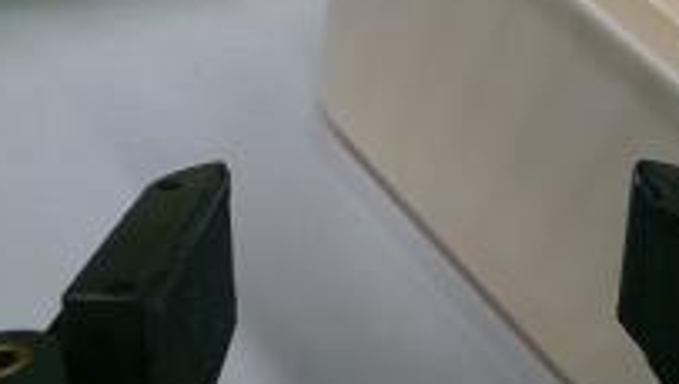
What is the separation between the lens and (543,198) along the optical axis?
0.145m

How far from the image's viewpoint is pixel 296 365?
17.1 cm

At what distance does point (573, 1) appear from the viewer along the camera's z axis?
11.5 centimetres

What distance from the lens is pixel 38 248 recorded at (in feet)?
0.579

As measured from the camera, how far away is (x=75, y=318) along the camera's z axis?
0.068 metres

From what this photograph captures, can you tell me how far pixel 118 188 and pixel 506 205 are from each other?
99 millimetres

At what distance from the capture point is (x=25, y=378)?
0.064 m

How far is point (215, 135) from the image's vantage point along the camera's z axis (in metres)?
0.207

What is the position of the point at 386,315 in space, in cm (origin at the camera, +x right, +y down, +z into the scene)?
(1.2, 3.1, 18.3)

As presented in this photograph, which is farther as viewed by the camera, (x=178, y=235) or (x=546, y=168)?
(x=546, y=168)

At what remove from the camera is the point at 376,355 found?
0.176 m

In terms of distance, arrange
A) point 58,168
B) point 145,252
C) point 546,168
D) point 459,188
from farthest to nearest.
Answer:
point 58,168
point 459,188
point 546,168
point 145,252

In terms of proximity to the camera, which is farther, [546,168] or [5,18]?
[5,18]

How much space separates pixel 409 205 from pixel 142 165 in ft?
0.241

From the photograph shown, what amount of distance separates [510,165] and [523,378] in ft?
0.202

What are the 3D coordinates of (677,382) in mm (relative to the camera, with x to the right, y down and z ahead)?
(40, 23, 85)

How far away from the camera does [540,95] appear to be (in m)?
0.131

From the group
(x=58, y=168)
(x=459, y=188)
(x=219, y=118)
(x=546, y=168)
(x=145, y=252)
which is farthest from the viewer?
(x=219, y=118)

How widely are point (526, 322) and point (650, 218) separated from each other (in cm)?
9.0

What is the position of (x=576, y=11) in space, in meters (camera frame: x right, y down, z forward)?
(0.039, -0.029, 0.116)

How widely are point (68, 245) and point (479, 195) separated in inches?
3.89

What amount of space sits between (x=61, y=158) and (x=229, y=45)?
65mm
